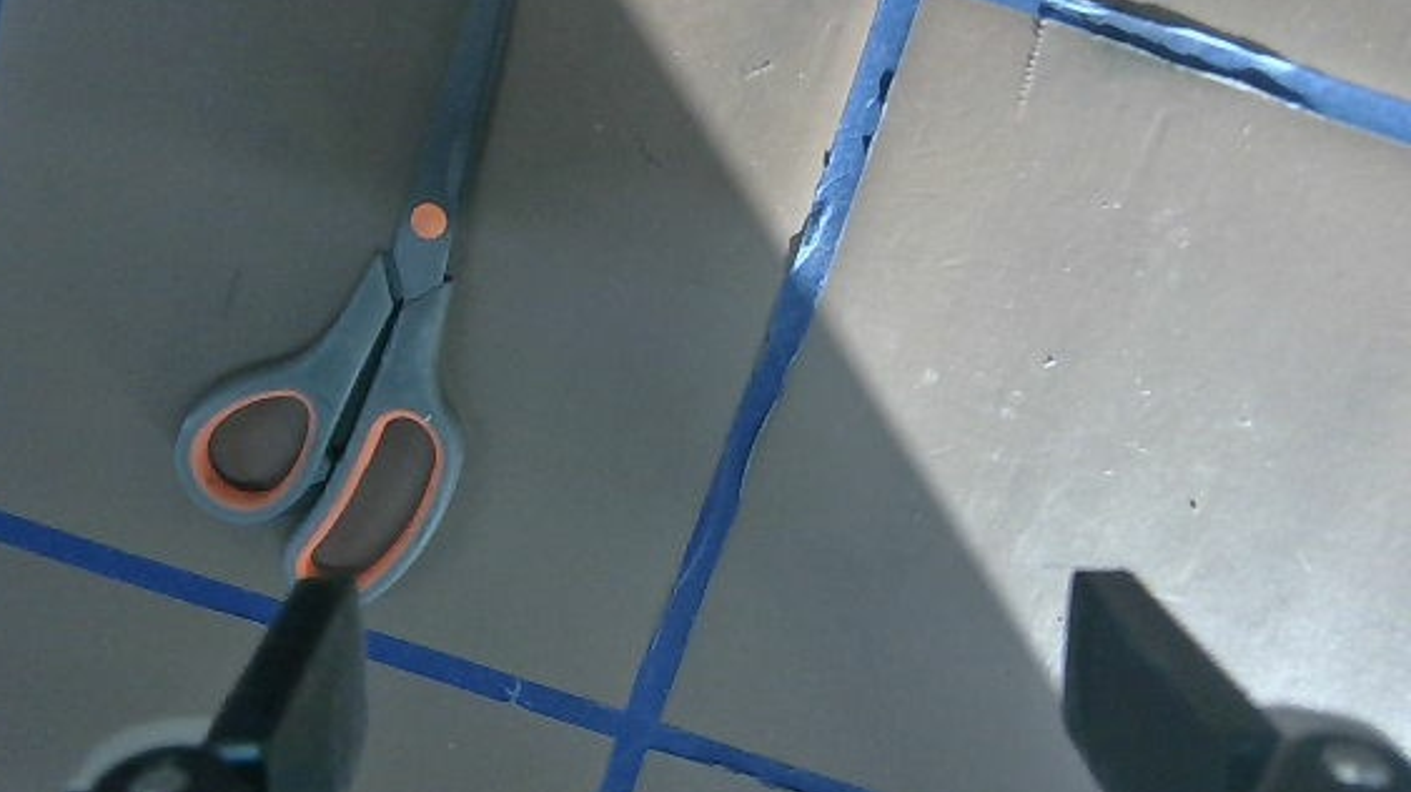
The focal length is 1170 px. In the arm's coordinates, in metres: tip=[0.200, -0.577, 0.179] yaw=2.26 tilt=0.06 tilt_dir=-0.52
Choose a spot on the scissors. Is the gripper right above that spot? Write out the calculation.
Scissors: pixel (339, 432)
Going straight down, the gripper lands at: (717, 305)
Gap right in the image ≈ -0.108 m
Gap up in the image ≈ -0.035 m
Image right, in the arm's axes = (cos(yaw), sin(yaw)) = (cos(2.26), sin(2.26)) = (-0.636, 0.772)
Image up, in the arm's axes = (-sin(yaw), cos(yaw)) = (-0.772, -0.636)
Move = gap right × image right + gap up × image up = -0.108 × (-0.636, 0.772) + (-0.035) × (-0.772, -0.636) = (0.096, -0.061) m
Target = tip + move = (0.200, -0.577) + (0.096, -0.061) = (0.296, -0.638) m
Distance to move = √(0.096² + (-0.061)²) = 0.114 m
Lined up (within 0.02 m)? 0.114 ≥ 0.02, so no
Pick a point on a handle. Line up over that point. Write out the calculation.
Handle: pixel (384, 502)
Going straight down, the gripper lands at: (717, 305)
Gap right in the image ≈ -0.097 m
Gap up in the image ≈ -0.058 m
Image right, in the arm's axes = (cos(yaw), sin(yaw)) = (cos(2.26), sin(2.26)) = (-0.636, 0.772)
Image up, in the arm's axes = (-sin(yaw), cos(yaw)) = (-0.772, -0.636)
Move = gap right × image right + gap up × image up = -0.097 × (-0.636, 0.772) + (-0.058) × (-0.772, -0.636) = (0.106, -0.038) m
Target = tip + move = (0.200, -0.577) + (0.106, -0.038) = (0.306, -0.615) m
Distance to move = √(0.106² + (-0.038)²) = 0.113 m
Lined up already (within 0.02 m)? 0.113 ≥ 0.02, so no
